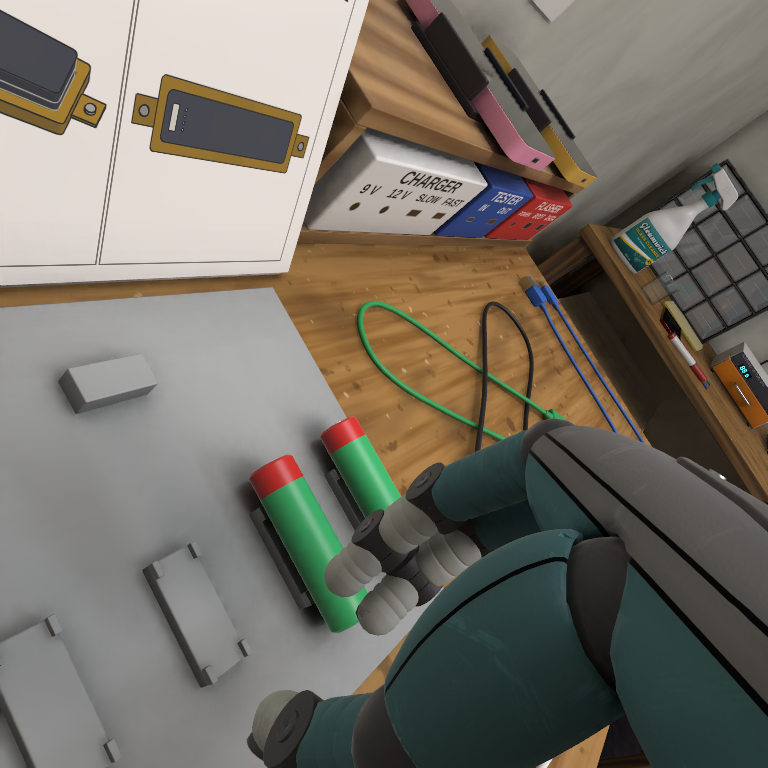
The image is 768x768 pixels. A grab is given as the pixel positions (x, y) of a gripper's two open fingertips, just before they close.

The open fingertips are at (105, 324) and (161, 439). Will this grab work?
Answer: Yes

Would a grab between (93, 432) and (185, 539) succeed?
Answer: No

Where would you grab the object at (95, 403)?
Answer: [[82, 342], [131, 431]]

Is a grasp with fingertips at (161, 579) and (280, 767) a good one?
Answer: No

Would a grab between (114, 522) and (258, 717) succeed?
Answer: Yes

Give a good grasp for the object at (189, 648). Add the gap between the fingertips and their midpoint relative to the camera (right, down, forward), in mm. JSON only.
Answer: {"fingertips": [[160, 521], [228, 713]], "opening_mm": 63, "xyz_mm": [-60, 73, 182]}

